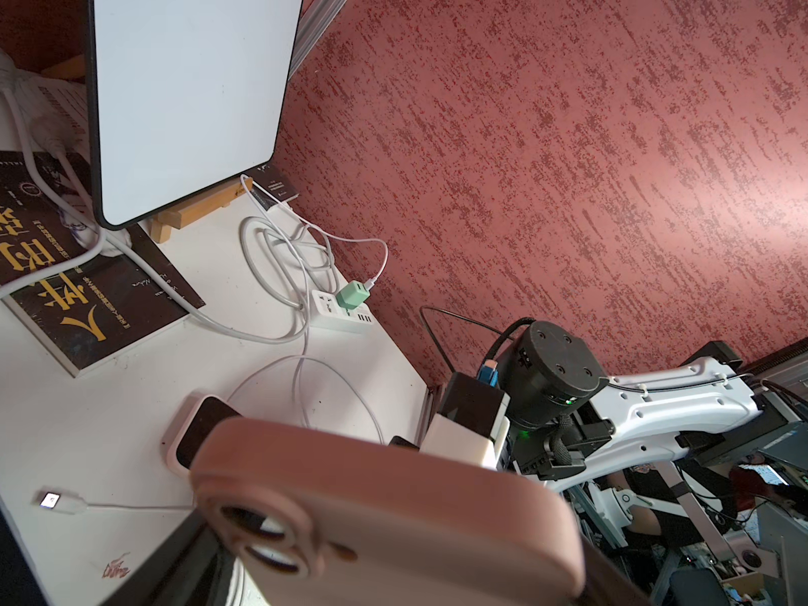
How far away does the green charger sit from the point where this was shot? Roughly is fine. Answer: 23 inches from the camera.
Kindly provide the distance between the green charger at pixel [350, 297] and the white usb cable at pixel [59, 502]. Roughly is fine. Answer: I'd say 17 inches.
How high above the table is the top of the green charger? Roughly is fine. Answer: Its top is 3 inches up.
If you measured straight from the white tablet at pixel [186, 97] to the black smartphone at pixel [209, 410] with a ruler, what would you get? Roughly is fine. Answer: Around 12 inches.
